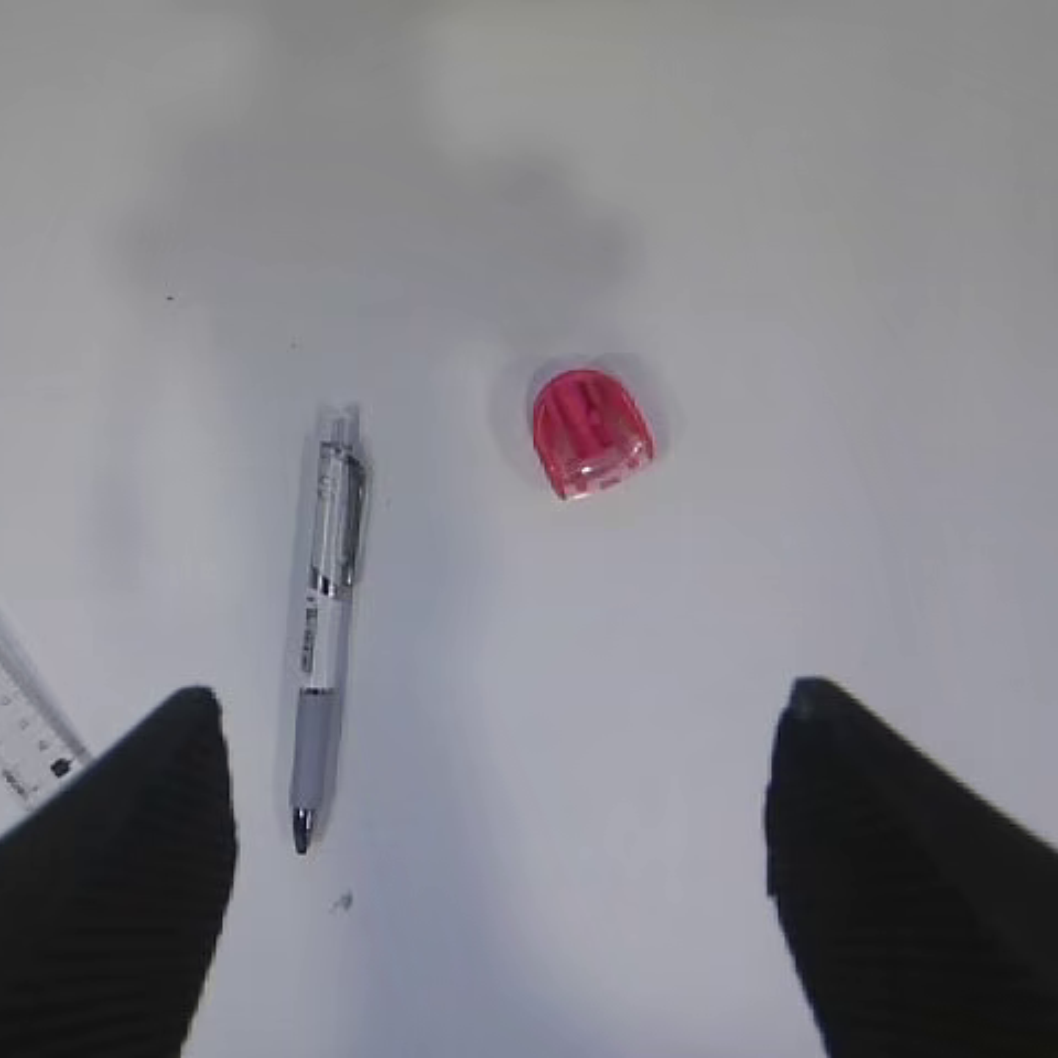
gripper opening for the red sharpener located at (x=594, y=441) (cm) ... 3.6
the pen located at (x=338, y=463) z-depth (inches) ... 14.5
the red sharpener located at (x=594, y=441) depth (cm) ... 35.8
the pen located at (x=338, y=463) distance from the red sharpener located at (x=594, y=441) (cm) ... 8.7
